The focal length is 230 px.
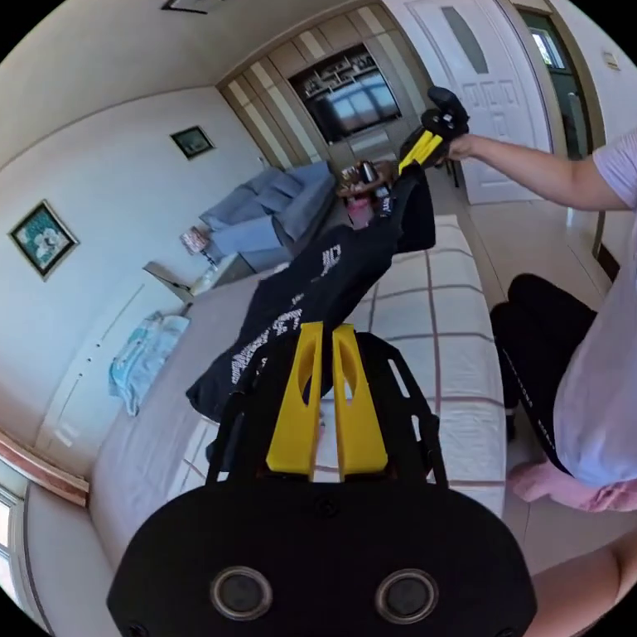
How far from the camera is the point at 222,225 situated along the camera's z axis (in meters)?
2.155

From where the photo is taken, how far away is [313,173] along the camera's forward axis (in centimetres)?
303.2

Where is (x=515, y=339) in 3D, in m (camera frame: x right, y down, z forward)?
(0.505, 0.048, 0.467)

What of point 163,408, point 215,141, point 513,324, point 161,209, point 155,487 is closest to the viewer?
point 513,324

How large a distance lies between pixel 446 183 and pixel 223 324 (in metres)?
2.802

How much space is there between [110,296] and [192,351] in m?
1.079

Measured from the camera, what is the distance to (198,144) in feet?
7.230

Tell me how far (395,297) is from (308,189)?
108.26 inches

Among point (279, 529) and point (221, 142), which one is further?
point (221, 142)

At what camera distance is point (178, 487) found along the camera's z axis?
58.9 cm

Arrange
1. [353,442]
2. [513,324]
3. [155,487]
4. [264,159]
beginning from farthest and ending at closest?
[264,159], [155,487], [513,324], [353,442]

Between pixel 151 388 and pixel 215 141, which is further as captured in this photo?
pixel 215 141

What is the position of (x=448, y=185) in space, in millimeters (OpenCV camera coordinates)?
(1497, -1549, 2193)

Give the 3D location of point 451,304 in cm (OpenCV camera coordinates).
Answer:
(36.6, -4.1, 57.8)

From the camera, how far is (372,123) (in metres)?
2.608

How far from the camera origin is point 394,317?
647mm

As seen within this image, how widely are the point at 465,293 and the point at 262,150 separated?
13.117 ft

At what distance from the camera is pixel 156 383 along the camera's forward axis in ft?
3.888

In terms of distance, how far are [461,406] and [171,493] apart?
0.948 meters

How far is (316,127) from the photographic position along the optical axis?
9.203 ft

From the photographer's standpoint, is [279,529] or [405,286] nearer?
[279,529]

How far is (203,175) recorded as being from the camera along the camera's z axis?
2.294m
